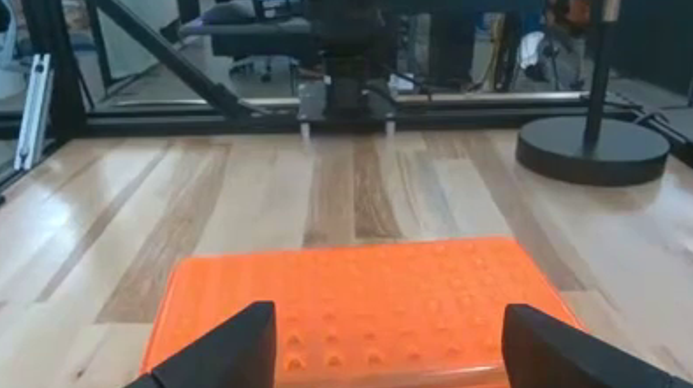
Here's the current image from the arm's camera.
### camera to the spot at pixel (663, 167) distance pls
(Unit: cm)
58.5 centimetres

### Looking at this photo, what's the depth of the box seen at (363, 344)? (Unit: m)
0.256 metres

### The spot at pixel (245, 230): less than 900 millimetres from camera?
yes

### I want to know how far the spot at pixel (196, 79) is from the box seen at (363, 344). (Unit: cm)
55.6 centimetres

